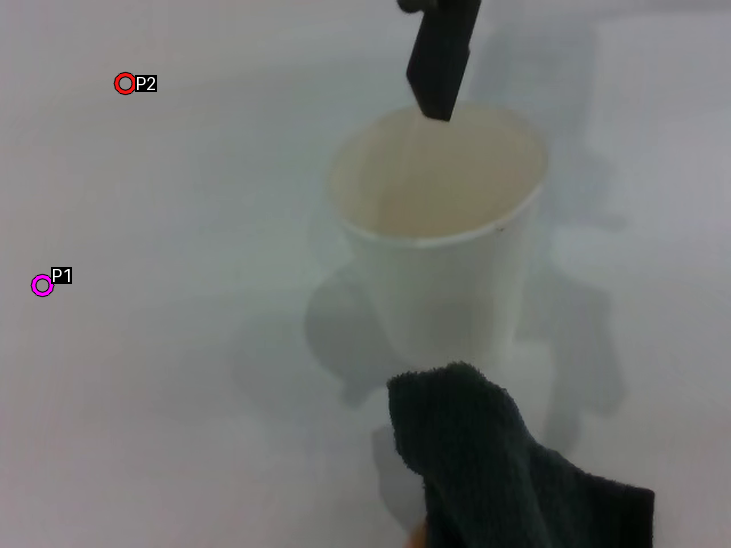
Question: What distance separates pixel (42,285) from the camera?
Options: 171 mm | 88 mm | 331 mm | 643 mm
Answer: 331 mm

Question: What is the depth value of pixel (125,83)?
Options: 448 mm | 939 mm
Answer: 448 mm

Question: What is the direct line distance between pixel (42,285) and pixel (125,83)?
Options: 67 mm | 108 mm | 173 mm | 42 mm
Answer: 173 mm

